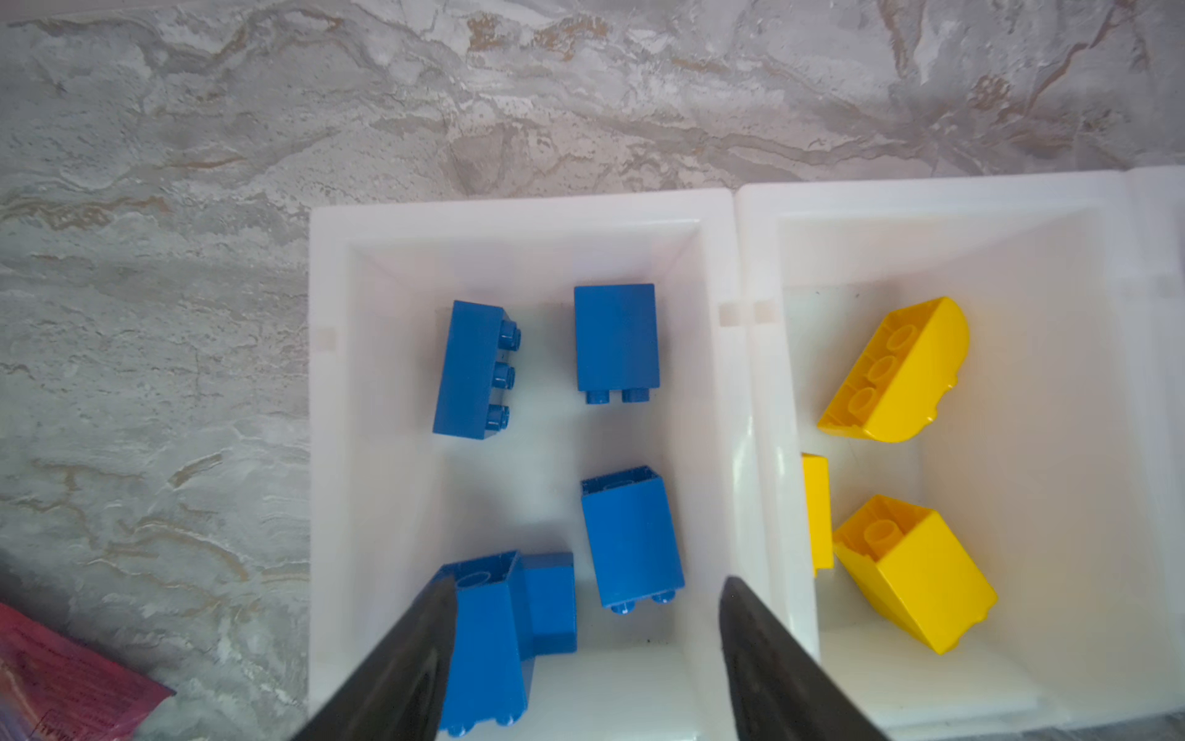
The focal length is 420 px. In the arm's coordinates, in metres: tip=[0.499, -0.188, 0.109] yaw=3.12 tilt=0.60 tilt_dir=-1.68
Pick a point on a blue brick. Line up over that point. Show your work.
Blue brick: at (623, 500)
Spot straight below the gripper: (576, 514)
Gap right in the picture ~ 0.017 m
Gap up in the picture ~ 0.011 m
Picture right, in the arm's axes = (cos(yaw), sin(yaw)) = (cos(3.12), sin(3.12)) = (-1.000, 0.022)
Picture up, in the arm's axes = (-sin(yaw), cos(yaw)) = (-0.022, -1.000)
Move = gap right * picture right + gap up * picture up = 0.017 * (-1.000, 0.022) + 0.011 * (-0.022, -1.000) = (-0.017, -0.011) m
Goal = tip + move = (0.499, -0.188) + (-0.017, -0.011) = (0.482, -0.199) m
Length of the move = sqrt((-0.017)**2 + (-0.011)**2) = 0.02025 m
Lined up already (within 0.02 m)? 0.02025 >= 0.02, so no
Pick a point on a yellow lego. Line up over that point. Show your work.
Yellow lego: at (882, 407)
Spot straight below the gripper: (576, 514)
Gap right in the picture ~ 0.118 m
Gap up in the picture ~ 0.043 m
Picture right, in the arm's axes = (cos(yaw), sin(yaw)) = (cos(3.12), sin(3.12)) = (-1.000, 0.022)
Picture up, in the arm's axes = (-sin(yaw), cos(yaw)) = (-0.022, -1.000)
Move = gap right * picture right + gap up * picture up = 0.118 * (-1.000, 0.022) + 0.043 * (-0.022, -1.000) = (-0.119, -0.040) m
Goal = tip + move = (0.499, -0.188) + (-0.119, -0.040) = (0.380, -0.228) m
Length of the move = sqrt((-0.119)**2 + (-0.040)**2) = 0.126 m
Lined up already (within 0.02 m)? 0.126 >= 0.02, so no
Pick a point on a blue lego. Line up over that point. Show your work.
Blue lego: at (615, 310)
Spot straight below the gripper: (576, 514)
Gap right in the picture ~ 0.014 m
Gap up in the picture ~ 0.078 m
Picture right, in the arm's axes = (cos(yaw), sin(yaw)) = (cos(3.12), sin(3.12)) = (-1.000, 0.022)
Picture up, in the arm's axes = (-sin(yaw), cos(yaw)) = (-0.022, -1.000)
Move = gap right * picture right + gap up * picture up = 0.014 * (-1.000, 0.022) + 0.078 * (-0.022, -1.000) = (-0.016, -0.078) m
Goal = tip + move = (0.499, -0.188) + (-0.016, -0.078) = (0.483, -0.266) m
Length of the move = sqrt((-0.016)**2 + (-0.078)**2) = 0.080 m
Lined up already (within 0.02 m)? 0.080 >= 0.02, so no
